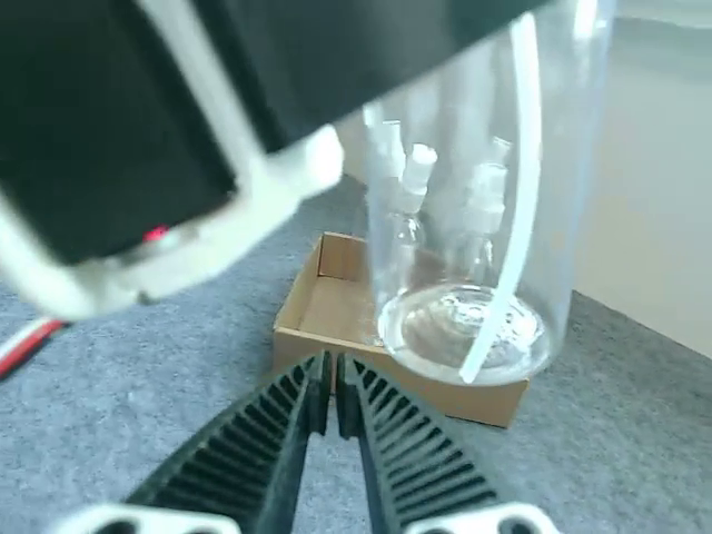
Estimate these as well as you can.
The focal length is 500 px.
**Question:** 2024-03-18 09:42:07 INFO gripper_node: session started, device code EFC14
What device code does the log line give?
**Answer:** The device code in the log line is EFC14.

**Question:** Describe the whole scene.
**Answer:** A black ribbed gripper points towards an open cardboard box on a speckled blue-grey surface, with a pale wall behind. Clear bottles with white tops can be seen through a transparent container with a white tube in it. A blurry black and white device fills the upper left.

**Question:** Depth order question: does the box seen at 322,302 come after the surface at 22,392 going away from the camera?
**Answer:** Yes

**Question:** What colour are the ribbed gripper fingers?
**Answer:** Black

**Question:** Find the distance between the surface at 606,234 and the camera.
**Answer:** 45.8 centimetres

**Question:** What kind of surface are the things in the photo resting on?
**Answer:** They are resting on a flat, speckled blue-grey surface that looks like carpet or felt.

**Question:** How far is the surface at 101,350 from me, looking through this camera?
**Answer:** 31.1 centimetres

